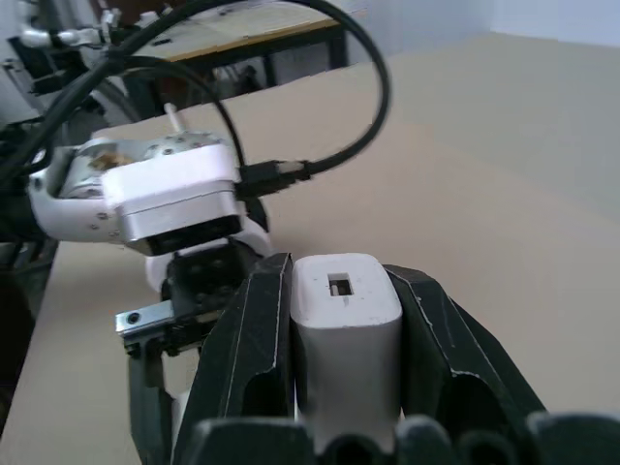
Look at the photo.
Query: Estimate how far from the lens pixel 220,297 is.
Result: 17.3 cm
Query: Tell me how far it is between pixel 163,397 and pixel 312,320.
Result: 11.7 cm
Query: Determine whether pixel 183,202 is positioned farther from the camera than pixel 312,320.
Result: yes
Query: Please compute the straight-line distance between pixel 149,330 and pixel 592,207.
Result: 31.4 cm
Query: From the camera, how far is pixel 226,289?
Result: 17.6 cm
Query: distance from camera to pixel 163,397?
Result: 15.8 cm
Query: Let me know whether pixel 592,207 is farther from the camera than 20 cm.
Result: yes
